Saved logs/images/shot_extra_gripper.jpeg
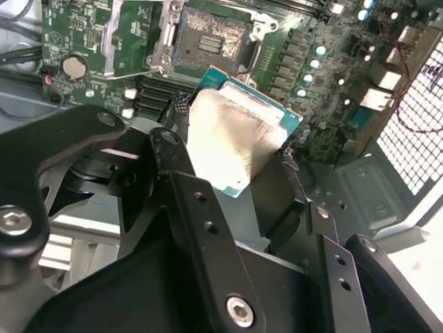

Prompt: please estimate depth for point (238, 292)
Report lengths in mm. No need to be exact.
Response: 66

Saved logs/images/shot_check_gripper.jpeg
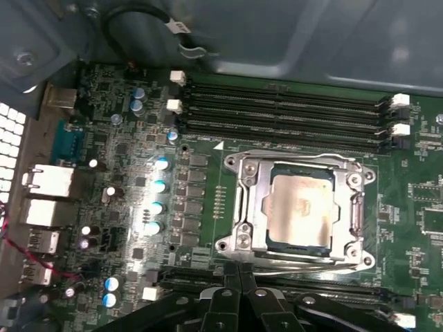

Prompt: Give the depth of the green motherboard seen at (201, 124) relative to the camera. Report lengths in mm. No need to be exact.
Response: 187

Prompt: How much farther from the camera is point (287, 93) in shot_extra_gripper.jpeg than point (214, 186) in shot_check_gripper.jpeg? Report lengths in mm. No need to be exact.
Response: 145

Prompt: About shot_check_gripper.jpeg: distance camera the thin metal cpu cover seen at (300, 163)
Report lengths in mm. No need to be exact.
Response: 182

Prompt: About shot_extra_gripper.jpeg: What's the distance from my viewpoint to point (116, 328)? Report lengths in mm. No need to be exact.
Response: 56

